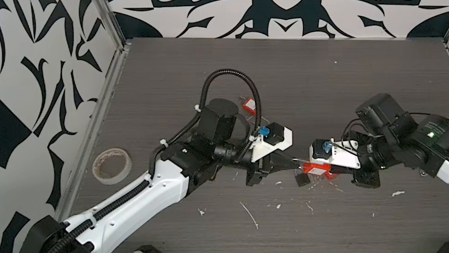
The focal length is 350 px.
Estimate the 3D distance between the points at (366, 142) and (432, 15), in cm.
75.7
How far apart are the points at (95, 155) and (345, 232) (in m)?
0.68
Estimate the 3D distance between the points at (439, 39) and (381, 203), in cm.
70.1
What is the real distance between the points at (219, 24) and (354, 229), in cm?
78.1
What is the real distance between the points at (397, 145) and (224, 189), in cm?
49.8
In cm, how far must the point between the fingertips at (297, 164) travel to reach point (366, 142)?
15.4
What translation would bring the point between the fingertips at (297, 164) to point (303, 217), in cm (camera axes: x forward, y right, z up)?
14.0, 2.6, -16.6
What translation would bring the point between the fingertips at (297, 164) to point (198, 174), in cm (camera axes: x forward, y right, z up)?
-13.1, -17.6, 1.6
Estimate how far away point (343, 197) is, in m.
0.89
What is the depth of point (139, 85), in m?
1.20
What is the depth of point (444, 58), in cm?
121.6
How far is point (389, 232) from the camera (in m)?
0.83
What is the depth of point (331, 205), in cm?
87.7
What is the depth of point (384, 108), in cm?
57.9
